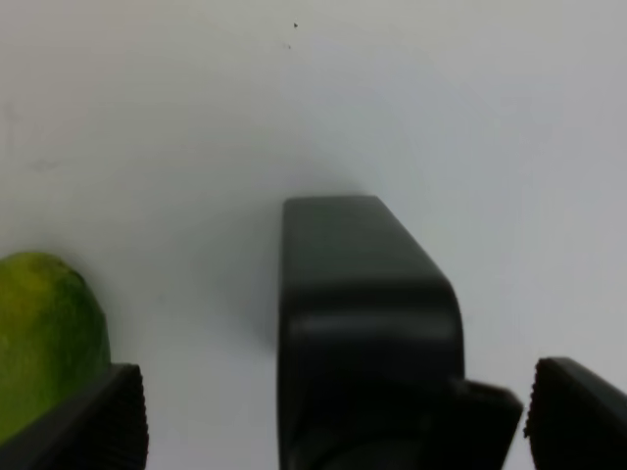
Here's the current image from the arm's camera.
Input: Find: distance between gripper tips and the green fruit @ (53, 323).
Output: About 8.1 cm
